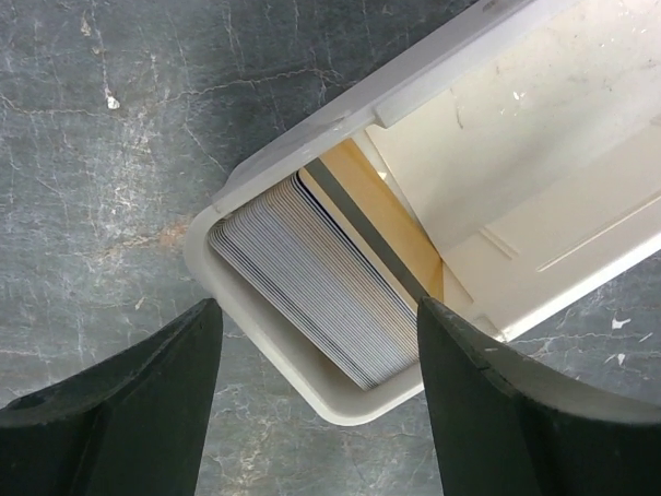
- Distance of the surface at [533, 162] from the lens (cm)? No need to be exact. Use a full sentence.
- The depth of the surface at [533, 162] is 20 centimetres.
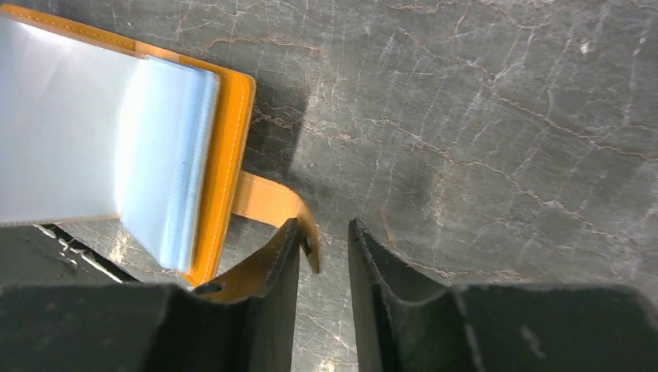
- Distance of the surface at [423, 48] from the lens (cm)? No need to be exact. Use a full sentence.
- The depth of the surface at [423, 48] is 15 centimetres.
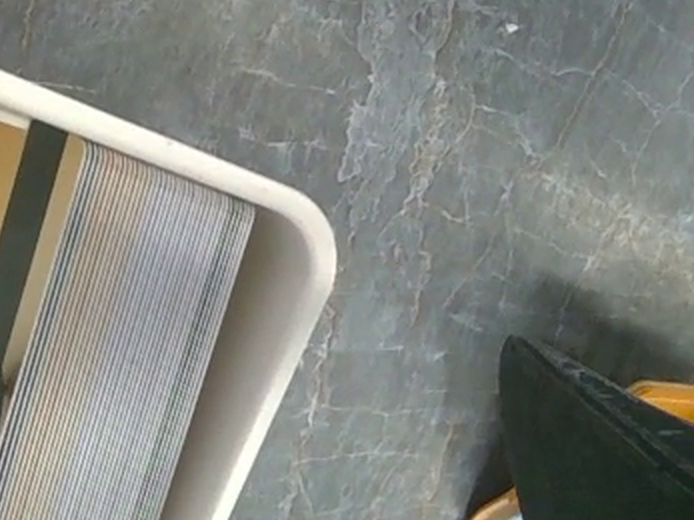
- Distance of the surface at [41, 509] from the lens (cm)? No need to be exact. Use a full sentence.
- The depth of the surface at [41, 509] is 15 centimetres.
